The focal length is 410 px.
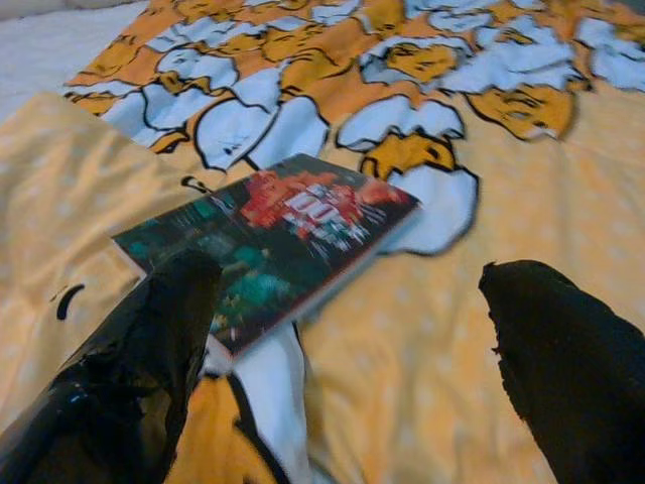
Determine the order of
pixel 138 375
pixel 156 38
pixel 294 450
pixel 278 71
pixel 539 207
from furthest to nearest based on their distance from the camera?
pixel 156 38
pixel 278 71
pixel 539 207
pixel 294 450
pixel 138 375

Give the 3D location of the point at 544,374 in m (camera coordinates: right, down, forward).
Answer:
(0.043, 0.026, 0.078)

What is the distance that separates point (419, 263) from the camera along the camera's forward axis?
11.15 inches

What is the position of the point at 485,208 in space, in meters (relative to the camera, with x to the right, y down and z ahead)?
(0.127, -0.024, 0.318)

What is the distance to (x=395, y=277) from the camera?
27.6 cm

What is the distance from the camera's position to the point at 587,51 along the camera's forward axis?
0.51 metres

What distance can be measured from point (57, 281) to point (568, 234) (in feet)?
1.18

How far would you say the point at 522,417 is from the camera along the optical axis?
87 mm

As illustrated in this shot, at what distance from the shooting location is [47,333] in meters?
0.25

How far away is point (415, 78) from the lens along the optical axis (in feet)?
1.66

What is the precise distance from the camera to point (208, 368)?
0.724 feet

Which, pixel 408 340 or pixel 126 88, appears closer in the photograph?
pixel 408 340

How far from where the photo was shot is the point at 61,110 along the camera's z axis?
0.34 m

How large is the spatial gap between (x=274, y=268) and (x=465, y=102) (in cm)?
29.8

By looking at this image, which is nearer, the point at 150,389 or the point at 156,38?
the point at 150,389

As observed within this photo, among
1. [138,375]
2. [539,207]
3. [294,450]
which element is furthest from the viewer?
[539,207]

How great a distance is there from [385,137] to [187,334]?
35.7 centimetres

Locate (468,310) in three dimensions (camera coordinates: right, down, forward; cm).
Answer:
(9.2, 4.5, 25.7)

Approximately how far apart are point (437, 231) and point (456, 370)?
10.8 cm

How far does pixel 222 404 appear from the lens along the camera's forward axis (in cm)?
19.8

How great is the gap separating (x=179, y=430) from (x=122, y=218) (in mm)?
271

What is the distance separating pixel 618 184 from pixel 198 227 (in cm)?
33.1

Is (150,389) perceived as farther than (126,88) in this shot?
No
